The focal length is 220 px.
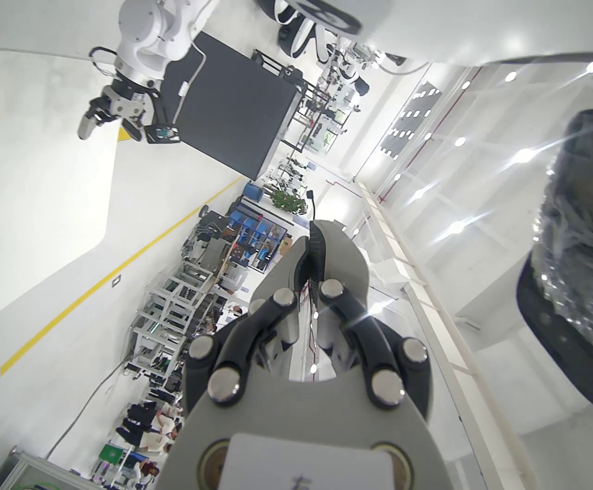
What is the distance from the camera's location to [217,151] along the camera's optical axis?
163.7 cm

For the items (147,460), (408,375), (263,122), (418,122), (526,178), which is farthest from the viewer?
(418,122)

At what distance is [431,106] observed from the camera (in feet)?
19.356

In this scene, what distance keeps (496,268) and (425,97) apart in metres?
4.741

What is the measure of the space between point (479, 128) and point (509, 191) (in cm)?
170.2

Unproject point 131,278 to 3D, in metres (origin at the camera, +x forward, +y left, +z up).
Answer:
(2.703, 2.266, -0.567)

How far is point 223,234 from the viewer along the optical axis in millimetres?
4684

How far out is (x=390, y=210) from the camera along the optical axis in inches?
262.64

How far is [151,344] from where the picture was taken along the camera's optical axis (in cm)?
375.3

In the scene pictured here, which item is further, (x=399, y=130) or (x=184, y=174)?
(x=399, y=130)

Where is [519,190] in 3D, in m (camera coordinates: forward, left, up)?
(3.517, -3.436, 0.714)

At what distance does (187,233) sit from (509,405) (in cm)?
559.1

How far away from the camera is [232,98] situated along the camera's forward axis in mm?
1488

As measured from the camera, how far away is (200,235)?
4.428 meters

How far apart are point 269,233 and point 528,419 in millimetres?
5496

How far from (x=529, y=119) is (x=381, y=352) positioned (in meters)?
5.512

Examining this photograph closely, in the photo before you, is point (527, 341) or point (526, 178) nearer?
point (527, 341)

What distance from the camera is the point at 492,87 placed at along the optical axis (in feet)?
14.629

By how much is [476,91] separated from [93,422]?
10086 mm

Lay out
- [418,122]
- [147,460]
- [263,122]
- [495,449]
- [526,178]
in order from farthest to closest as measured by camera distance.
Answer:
[418,122]
[147,460]
[526,178]
[495,449]
[263,122]

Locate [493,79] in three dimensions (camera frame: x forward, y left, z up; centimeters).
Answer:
(446.6, -390.0, 327.7)

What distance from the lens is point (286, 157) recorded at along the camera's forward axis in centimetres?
629.5
